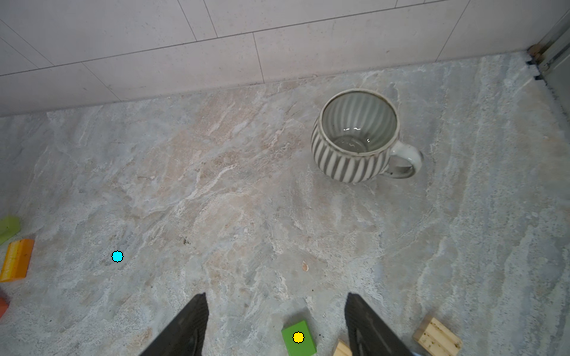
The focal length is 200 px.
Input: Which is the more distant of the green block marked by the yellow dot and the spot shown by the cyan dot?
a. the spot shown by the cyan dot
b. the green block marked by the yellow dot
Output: a. the spot shown by the cyan dot
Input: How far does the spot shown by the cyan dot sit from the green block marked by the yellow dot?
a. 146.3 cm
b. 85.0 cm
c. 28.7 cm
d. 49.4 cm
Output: c. 28.7 cm
